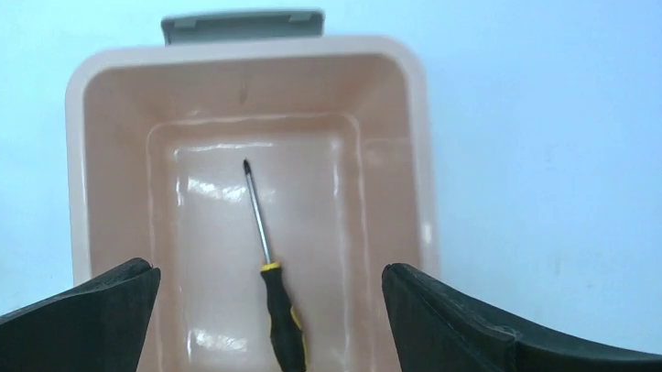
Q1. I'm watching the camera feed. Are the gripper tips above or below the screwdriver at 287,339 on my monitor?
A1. above

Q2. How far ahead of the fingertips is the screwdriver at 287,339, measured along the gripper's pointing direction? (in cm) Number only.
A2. 5.4

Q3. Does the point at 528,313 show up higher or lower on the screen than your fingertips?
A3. lower

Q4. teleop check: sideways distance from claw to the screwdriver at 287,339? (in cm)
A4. right 1.3

